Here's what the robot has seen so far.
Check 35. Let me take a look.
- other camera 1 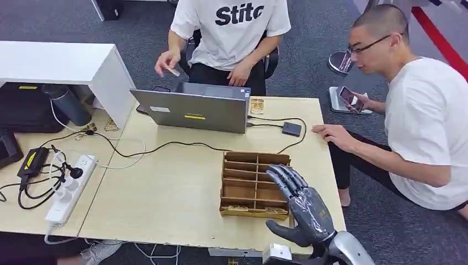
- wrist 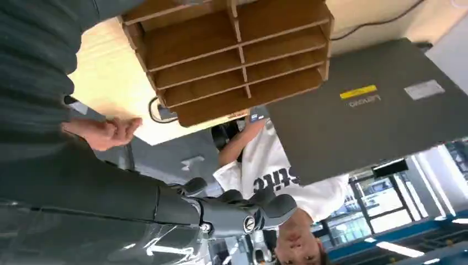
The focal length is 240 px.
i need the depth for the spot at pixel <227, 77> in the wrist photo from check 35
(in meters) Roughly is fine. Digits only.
0.31

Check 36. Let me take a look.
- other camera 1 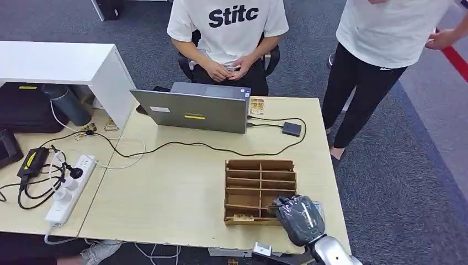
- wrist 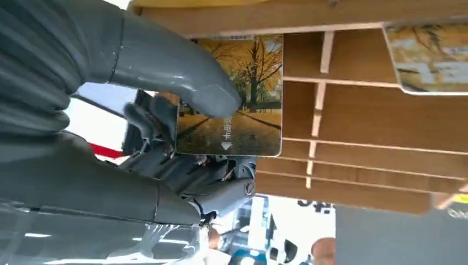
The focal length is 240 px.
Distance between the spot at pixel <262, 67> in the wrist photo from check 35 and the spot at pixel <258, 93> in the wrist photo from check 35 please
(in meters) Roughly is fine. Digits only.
0.03

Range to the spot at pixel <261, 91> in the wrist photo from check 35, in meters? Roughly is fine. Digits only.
0.33

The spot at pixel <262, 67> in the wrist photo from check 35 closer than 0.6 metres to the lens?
Yep

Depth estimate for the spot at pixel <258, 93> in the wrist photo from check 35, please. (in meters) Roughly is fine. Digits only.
0.33

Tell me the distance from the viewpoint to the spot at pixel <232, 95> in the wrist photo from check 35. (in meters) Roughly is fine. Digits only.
0.33

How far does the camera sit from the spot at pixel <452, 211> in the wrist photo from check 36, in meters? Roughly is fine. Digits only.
0.34

